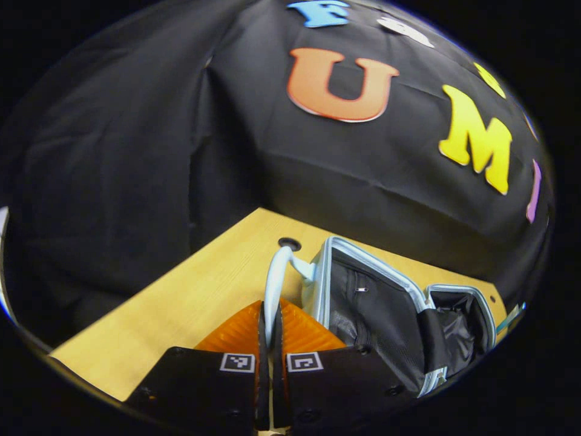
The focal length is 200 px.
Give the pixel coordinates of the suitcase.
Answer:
(371, 303)

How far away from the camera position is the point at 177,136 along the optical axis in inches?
15.11

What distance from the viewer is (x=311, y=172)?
0.491m

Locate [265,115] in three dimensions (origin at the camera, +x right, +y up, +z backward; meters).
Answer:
(-0.062, 0.317, -0.449)

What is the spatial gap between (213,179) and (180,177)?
0.348 feet

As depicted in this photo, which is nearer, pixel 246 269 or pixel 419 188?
pixel 246 269

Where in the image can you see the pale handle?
(274, 278)

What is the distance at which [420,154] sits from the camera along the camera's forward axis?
0.398 metres

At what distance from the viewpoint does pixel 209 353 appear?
0.190 feet

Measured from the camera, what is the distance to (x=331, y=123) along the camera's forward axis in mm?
429

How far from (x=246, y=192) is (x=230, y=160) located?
11.5cm

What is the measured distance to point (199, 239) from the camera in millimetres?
576

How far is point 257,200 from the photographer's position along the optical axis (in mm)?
557

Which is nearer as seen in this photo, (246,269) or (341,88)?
(246,269)

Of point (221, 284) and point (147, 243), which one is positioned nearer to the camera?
point (221, 284)

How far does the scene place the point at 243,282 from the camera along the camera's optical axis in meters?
0.257

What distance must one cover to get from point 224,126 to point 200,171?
0.165 meters

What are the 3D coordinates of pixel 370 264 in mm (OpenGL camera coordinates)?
(129, -82, -278)

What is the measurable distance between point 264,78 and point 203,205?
1.562 feet

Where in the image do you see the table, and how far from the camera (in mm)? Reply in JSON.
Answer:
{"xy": [177, 309], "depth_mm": 173}
